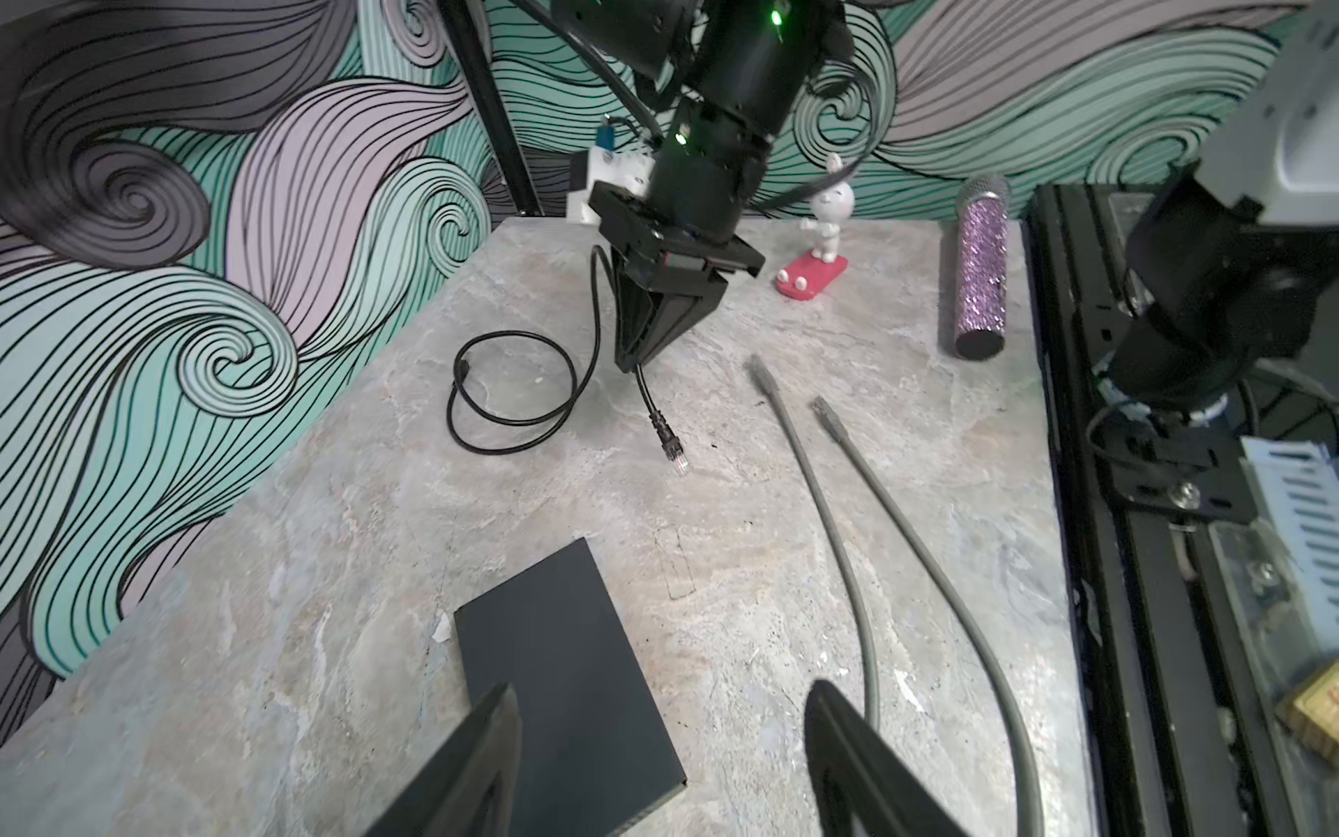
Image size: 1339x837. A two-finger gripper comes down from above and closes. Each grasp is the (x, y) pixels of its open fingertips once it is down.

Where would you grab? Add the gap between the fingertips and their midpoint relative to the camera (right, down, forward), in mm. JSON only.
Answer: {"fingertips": [[940, 270], [1011, 273]], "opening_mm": 59, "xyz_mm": [311, -146, 462]}

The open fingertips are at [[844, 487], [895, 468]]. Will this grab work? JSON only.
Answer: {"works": true}

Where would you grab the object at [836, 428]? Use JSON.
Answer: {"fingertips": [[838, 472], [876, 451]]}

